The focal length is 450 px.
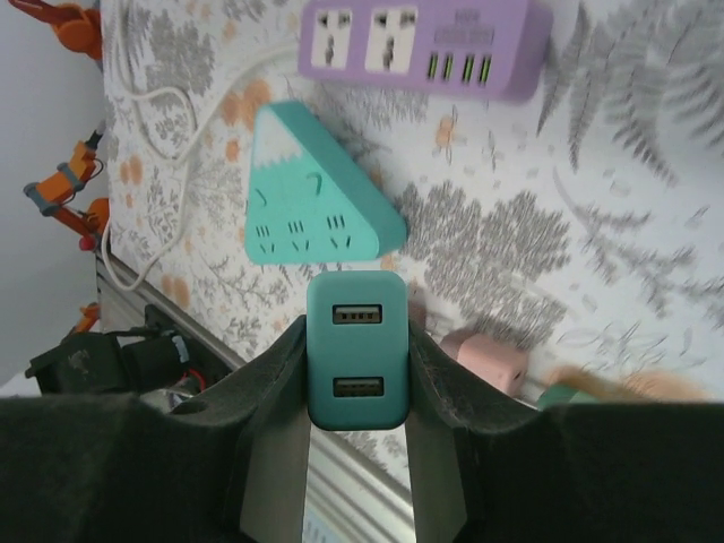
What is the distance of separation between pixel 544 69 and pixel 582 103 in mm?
27

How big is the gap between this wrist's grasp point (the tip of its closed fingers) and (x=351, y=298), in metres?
0.040

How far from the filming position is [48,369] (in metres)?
0.448

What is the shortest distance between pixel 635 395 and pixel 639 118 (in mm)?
134

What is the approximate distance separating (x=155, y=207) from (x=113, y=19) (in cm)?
24.4

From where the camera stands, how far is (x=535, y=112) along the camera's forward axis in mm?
233

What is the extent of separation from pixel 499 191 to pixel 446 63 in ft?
0.246

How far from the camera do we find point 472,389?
85mm

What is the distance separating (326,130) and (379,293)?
0.227 m

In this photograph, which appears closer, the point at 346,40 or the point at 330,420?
the point at 330,420

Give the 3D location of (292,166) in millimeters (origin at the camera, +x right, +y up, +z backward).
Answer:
(-49, 71, -305)

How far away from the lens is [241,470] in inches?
2.47

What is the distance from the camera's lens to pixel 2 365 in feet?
2.287

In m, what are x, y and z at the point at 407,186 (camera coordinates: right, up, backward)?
(0.029, 0.056, -0.296)

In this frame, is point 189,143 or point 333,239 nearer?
point 333,239

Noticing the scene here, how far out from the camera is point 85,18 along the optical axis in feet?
2.091

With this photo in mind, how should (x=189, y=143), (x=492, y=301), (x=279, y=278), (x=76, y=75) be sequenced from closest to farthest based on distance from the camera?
(x=492, y=301) → (x=279, y=278) → (x=189, y=143) → (x=76, y=75)

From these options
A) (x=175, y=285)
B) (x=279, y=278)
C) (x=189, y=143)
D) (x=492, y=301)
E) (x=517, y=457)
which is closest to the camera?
(x=517, y=457)

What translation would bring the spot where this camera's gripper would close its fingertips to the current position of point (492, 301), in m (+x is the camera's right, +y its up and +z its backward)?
(0.079, 0.000, -0.118)

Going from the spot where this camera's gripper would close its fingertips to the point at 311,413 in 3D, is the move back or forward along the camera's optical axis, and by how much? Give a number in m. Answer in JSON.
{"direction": "back", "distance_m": 0.038}

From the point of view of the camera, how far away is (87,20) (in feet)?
2.101

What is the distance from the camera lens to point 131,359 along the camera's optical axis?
19.61 inches

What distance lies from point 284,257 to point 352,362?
0.246m

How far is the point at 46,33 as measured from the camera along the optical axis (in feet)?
2.006

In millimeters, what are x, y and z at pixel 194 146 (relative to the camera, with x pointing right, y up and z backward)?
(-177, 128, -460)

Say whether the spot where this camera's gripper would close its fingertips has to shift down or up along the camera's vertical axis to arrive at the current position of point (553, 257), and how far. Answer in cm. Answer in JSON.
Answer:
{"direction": "up", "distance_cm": 2.6}

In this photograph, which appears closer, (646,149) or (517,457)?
(517,457)
